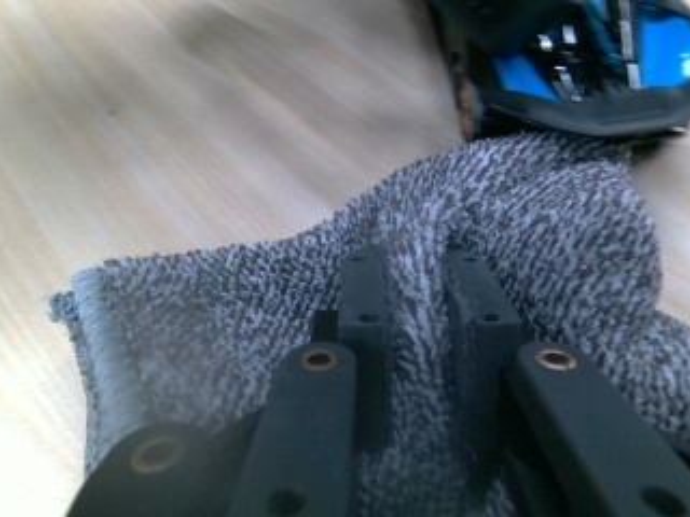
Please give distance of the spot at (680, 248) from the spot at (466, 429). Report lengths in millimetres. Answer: Around 89 mm.
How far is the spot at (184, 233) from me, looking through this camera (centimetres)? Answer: It's 14.7 cm away.
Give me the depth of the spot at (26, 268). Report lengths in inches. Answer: Approximately 5.9 in.
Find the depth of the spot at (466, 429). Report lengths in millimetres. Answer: Depth: 75 mm.
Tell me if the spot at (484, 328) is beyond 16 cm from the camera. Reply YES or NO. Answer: NO
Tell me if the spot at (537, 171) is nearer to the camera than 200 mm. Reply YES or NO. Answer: YES
